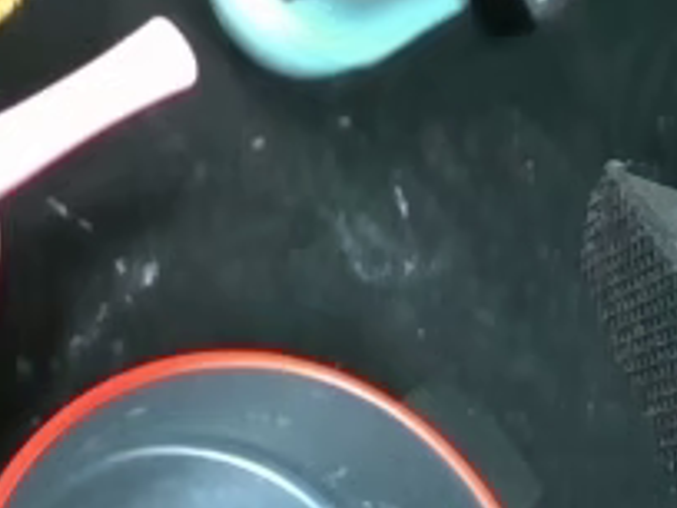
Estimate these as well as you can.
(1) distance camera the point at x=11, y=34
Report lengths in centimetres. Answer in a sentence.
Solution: The distance from the camera to the point at x=11, y=34 is 36.5 centimeters.
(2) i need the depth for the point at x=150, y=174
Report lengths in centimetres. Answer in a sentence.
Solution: The distance from the camera to the point at x=150, y=174 is 36.3 centimeters.
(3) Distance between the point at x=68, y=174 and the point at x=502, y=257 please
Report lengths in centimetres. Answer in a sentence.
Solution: As the crow flies, the point at x=68, y=174 to the point at x=502, y=257 is 15.9 centimeters.
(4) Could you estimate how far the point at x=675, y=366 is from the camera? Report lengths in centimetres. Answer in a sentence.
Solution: Along the camera's viewing axis, the point at x=675, y=366 is 11.7 centimeters out.
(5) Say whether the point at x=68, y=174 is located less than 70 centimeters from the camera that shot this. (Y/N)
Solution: Y
